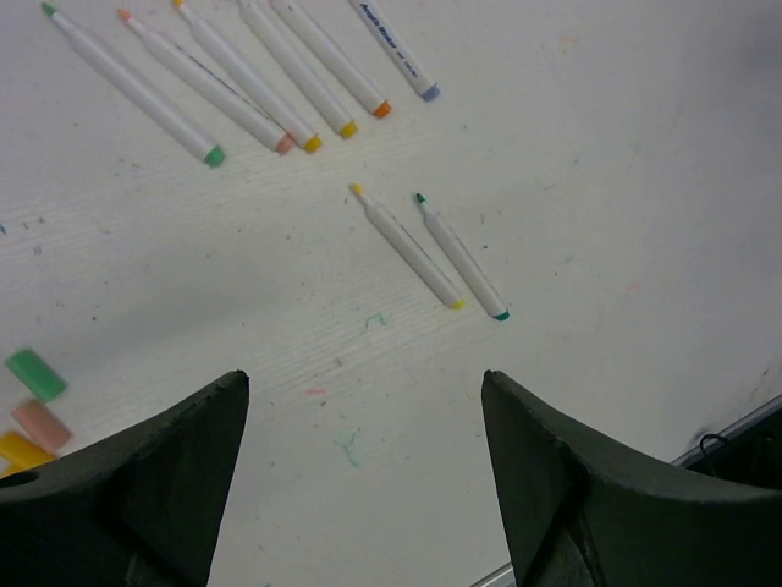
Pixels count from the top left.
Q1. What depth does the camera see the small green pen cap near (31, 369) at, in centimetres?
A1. Somewhere near 25.3 centimetres.

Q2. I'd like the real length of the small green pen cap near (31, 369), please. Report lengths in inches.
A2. Somewhere around 1.2 inches.

